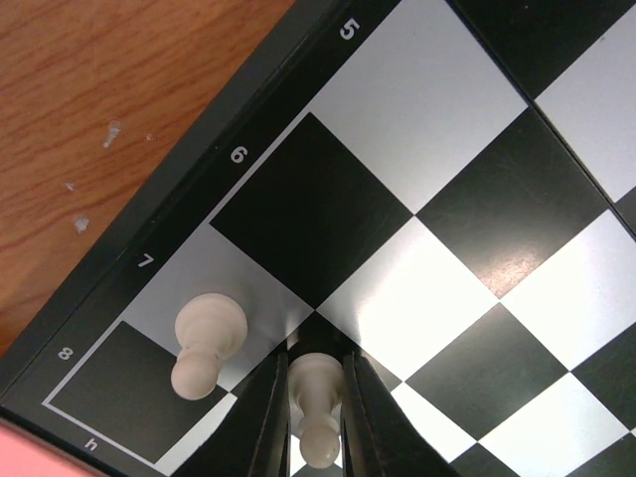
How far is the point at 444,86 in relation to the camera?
0.251ft

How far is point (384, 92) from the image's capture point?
0.076 meters

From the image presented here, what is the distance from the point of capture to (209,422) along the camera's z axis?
0.329 ft

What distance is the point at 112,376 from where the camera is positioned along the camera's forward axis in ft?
0.309

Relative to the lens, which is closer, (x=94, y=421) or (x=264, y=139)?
(x=264, y=139)

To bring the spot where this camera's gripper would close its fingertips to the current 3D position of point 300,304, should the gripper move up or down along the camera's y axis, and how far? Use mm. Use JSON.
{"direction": "up", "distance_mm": 20}

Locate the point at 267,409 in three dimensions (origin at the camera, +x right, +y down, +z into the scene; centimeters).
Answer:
(-0.8, 2.9, 6.7)

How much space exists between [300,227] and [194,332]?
31 millimetres

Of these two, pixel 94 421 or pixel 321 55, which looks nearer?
pixel 321 55

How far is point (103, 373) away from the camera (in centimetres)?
9.4

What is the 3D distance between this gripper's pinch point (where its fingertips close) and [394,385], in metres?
0.021

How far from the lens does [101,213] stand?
0.097 m

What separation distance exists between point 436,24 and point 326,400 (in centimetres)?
8.0

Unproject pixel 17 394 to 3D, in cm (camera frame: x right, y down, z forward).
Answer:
(-7.3, 3.8, 9.4)

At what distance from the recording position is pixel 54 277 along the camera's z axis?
0.102 m

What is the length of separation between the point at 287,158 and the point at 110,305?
0.172 feet

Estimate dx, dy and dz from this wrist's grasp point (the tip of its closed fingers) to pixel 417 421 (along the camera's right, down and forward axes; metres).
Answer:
(0.027, 0.015, 0.009)

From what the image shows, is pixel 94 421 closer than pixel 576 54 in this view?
No

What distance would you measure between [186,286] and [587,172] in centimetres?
9.2

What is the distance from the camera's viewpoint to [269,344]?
94 mm

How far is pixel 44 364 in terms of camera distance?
0.092 metres

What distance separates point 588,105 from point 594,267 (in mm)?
38

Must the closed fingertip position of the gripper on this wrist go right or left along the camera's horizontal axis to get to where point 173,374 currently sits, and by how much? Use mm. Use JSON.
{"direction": "left", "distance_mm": 26}

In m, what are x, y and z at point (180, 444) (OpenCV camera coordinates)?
(-0.036, 0.054, 0.102)

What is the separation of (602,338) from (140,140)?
12.5 cm
